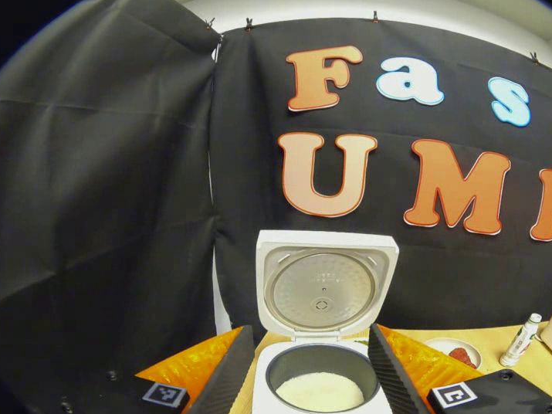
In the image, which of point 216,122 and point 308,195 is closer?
point 308,195

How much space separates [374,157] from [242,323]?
947mm

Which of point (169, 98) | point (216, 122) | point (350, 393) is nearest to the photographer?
point (350, 393)

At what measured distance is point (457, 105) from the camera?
59.7 centimetres

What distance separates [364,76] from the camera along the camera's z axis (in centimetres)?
71.4

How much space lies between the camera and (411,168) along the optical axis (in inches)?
26.62

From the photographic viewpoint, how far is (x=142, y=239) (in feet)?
2.156

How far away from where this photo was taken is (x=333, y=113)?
0.770m

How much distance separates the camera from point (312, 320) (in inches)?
16.96

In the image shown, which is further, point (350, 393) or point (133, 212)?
point (133, 212)

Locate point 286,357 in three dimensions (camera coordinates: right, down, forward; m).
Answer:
(0.009, 0.323, 0.390)

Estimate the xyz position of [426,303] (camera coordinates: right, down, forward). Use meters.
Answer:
(0.514, 0.376, 0.673)

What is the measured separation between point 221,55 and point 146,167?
2.345 ft

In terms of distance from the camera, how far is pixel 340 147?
0.765 meters

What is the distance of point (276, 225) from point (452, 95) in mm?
851

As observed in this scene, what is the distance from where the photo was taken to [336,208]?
793mm

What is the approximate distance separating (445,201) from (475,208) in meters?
0.112

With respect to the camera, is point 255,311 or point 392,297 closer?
point 392,297

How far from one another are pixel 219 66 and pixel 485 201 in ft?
3.953

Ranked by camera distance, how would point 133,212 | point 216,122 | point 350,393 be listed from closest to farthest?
1. point 350,393
2. point 133,212
3. point 216,122

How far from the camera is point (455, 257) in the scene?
0.633 metres

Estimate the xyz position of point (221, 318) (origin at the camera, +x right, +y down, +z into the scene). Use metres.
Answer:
(-0.265, 0.569, 1.007)

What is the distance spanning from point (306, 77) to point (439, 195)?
662mm
